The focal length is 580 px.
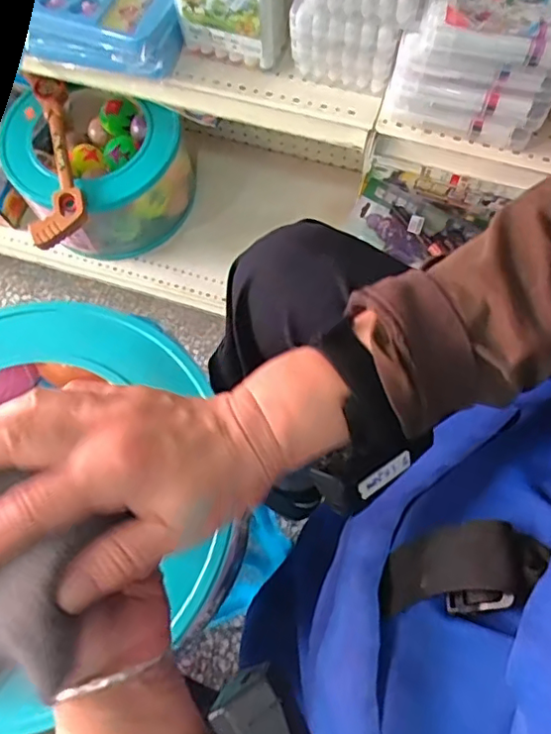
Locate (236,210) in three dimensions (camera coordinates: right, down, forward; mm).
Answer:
(-78, -315, 1158)

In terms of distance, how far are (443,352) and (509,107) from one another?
14.69 inches

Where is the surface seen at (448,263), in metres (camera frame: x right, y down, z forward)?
(0.094, -0.056, 0.311)

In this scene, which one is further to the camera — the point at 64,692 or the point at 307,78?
the point at 307,78

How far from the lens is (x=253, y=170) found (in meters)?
1.19

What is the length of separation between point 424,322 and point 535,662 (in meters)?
0.15

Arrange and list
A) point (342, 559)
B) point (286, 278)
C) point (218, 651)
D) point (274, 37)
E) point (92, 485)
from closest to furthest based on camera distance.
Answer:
point (92, 485) → point (342, 559) → point (286, 278) → point (274, 37) → point (218, 651)

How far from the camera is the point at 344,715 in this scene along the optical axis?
1.206 ft

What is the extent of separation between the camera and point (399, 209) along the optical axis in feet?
3.18

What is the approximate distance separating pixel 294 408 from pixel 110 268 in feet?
2.94

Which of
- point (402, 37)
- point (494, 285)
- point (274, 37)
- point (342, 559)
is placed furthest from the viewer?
point (274, 37)

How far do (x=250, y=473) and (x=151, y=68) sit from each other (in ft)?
1.66

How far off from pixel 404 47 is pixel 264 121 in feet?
0.55

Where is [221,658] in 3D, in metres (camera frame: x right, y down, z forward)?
(-0.084, 0.459, 0.955)

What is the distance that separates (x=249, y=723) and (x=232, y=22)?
1.986ft

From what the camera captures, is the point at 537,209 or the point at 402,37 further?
the point at 402,37

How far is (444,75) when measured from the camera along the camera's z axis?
0.52 metres

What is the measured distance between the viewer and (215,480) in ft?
0.88

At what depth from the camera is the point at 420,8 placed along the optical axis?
0.52 metres

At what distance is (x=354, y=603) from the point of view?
1.220 ft

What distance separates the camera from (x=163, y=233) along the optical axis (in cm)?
109.6

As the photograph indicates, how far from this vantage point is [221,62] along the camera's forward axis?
638 mm

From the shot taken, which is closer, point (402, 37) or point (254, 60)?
point (402, 37)
